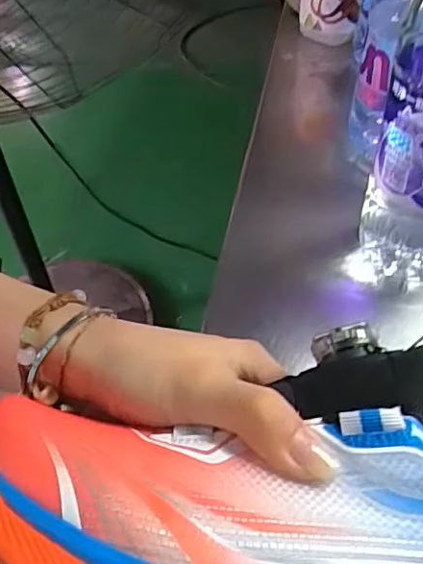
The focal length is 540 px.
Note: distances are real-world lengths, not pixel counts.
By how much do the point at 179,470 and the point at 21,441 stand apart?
0.202 ft

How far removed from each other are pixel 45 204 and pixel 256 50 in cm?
105.5

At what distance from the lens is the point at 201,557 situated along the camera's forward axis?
0.559ft

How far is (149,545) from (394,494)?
80 millimetres

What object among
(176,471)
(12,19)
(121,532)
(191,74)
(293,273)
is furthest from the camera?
(191,74)

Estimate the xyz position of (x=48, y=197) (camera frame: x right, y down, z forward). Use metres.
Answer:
(-0.259, -0.134, 0.841)

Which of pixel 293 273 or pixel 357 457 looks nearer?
pixel 357 457

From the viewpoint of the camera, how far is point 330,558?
0.172m

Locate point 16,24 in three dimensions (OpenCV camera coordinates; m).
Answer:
(-0.236, -0.312, 0.621)

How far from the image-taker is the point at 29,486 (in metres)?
0.186

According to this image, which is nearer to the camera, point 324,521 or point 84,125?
point 324,521

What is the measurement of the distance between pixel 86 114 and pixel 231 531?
1893 mm

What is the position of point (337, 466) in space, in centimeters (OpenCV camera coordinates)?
(4.2, 6.2, 19.3)

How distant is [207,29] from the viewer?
1821 millimetres

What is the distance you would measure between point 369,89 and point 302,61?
181mm

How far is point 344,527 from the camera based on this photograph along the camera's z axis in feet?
0.587

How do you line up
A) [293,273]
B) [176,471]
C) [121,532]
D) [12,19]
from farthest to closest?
[12,19] → [293,273] → [176,471] → [121,532]

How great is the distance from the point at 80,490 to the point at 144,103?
180.8 centimetres

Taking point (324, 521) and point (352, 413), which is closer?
point (324, 521)

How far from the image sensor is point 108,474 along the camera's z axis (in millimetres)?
190

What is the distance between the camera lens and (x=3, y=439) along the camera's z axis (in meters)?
0.210

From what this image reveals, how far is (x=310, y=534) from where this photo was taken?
0.581 ft

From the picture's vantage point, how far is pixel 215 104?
5.621 ft
